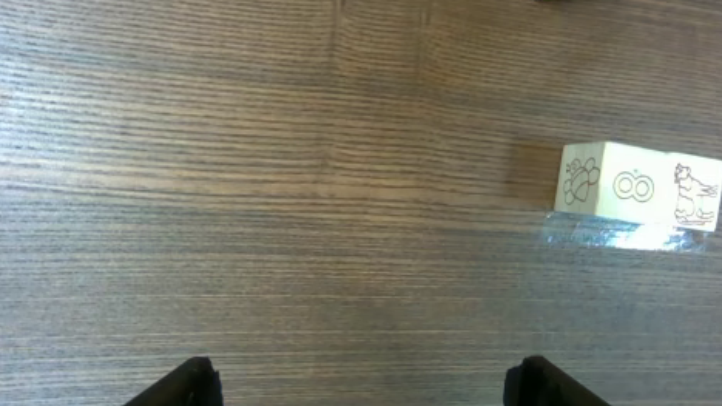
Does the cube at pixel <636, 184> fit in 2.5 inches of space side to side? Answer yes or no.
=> Yes.
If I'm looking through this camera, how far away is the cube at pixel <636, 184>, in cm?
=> 20.0 centimeters.
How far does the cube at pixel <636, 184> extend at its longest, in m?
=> 0.065 meters.
